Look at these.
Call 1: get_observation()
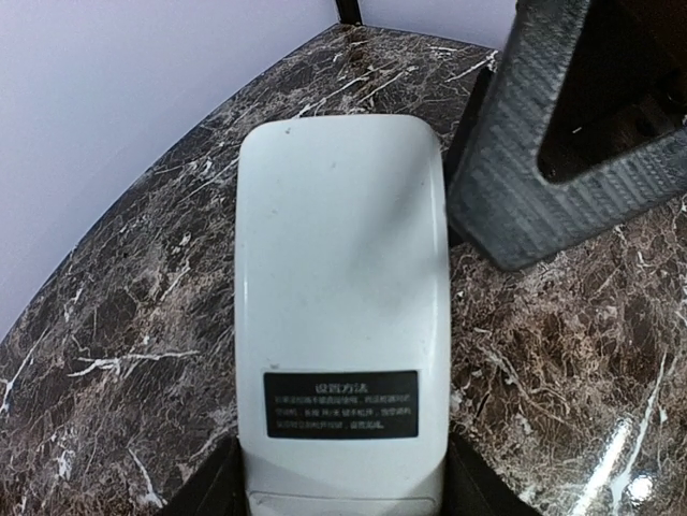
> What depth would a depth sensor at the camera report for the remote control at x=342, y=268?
8.5 centimetres.
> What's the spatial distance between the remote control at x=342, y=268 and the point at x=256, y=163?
3.5 centimetres.
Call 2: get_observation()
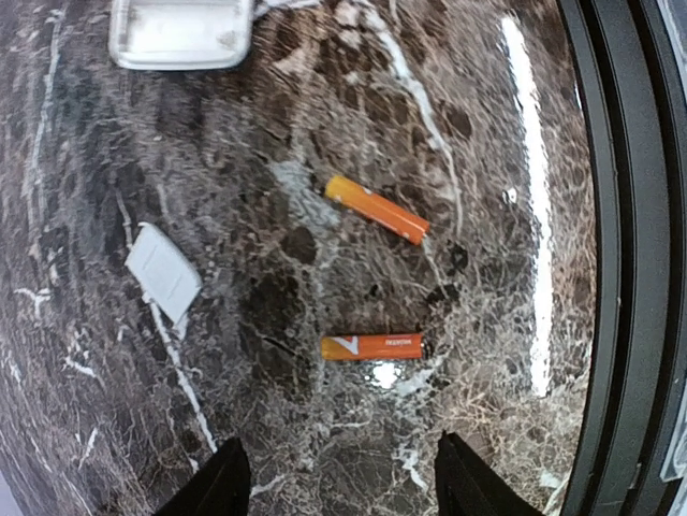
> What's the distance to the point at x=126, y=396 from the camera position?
20.8 centimetres.
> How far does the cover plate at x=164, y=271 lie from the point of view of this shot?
18.2 centimetres.
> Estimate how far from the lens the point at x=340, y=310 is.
16.0 centimetres.
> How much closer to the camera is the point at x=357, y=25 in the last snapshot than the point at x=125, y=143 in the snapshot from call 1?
29.3 centimetres.
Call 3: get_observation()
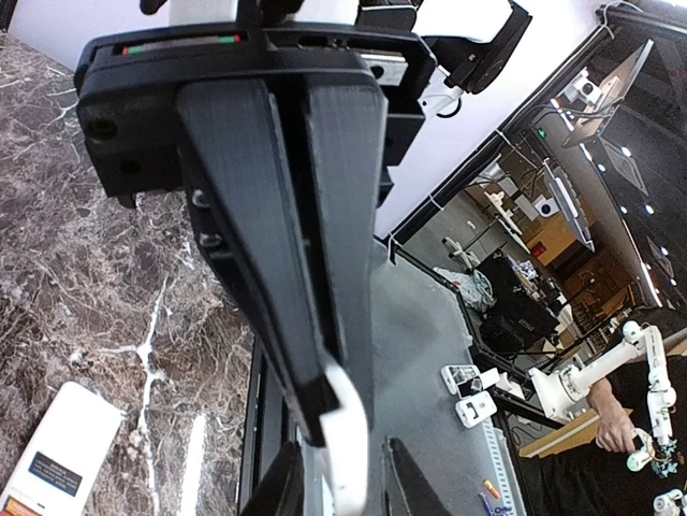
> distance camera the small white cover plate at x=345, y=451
6.3 centimetres.
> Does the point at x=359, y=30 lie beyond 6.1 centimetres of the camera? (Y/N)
Y.
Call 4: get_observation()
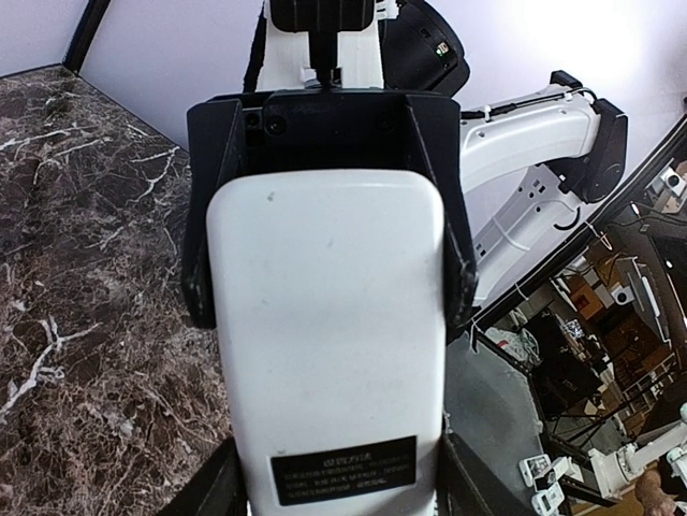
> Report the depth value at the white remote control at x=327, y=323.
8.1 centimetres.
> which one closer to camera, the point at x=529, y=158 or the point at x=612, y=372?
The point at x=529, y=158.
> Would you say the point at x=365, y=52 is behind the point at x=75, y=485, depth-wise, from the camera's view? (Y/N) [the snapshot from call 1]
Y.
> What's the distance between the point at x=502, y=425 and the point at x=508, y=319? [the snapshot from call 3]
272.8 centimetres.
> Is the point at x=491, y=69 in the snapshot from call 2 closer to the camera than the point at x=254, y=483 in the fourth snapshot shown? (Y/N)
N.
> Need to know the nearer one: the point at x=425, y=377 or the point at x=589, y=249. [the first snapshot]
The point at x=425, y=377.
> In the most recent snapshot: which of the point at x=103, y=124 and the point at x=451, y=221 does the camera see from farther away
The point at x=103, y=124.
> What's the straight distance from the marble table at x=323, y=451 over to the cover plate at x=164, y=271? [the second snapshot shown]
12.5 centimetres.
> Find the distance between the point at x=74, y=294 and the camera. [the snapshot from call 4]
27.4 centimetres.
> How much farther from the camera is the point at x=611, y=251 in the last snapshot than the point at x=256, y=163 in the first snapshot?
54.0 centimetres.
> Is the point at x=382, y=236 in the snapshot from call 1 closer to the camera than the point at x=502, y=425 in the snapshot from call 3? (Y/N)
Y.
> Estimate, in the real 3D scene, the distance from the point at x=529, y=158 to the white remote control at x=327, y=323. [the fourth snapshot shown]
28.1 centimetres.
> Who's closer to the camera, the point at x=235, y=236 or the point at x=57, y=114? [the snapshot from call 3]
The point at x=235, y=236.
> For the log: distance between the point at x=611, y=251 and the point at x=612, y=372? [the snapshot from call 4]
393.3 centimetres.
